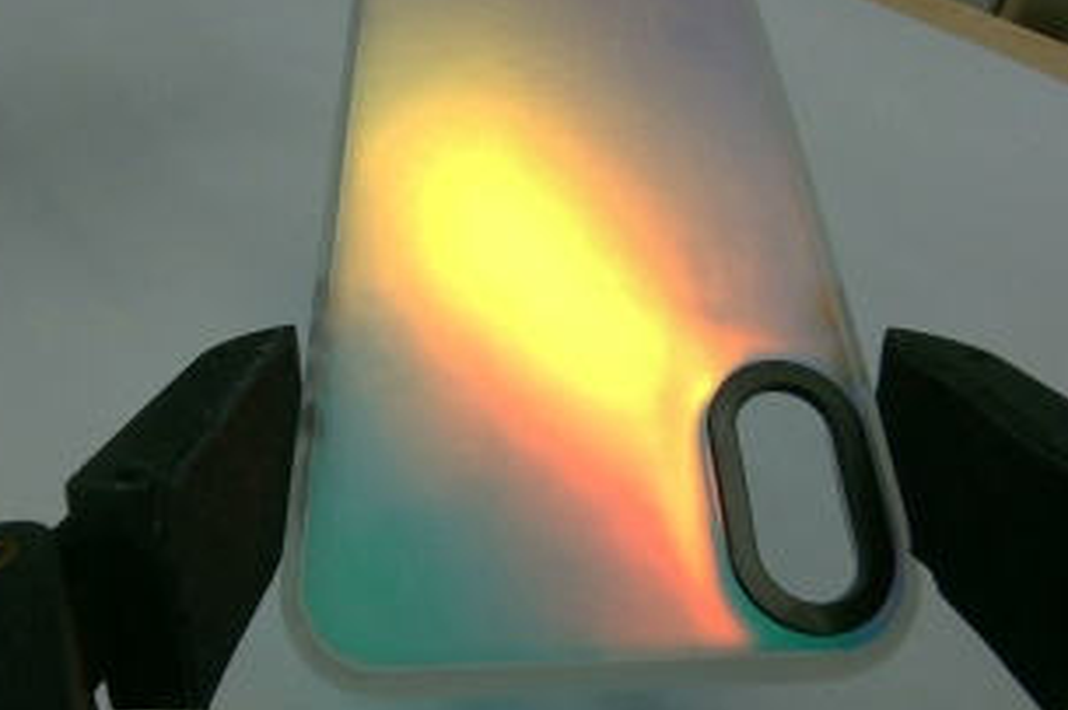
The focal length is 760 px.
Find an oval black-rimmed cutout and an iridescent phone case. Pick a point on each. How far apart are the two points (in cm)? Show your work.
Oval black-rimmed cutout: pixel (772, 375), depth ≈ 8.6 cm
Iridescent phone case: pixel (579, 288), depth ≈ 9.2 cm
Gap in the image plane ≈ 2.4 cm
Depth gap = 9.2 - 8.6 = 0.6 cm
Straight-line distance = sqrt(gap in the image plane^2 + depth gap^2) = sqrt(2.4^2 + 0.6^2) = 2.5 cm
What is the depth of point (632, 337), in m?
0.088
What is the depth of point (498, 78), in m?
0.114
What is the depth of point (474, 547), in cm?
7.9
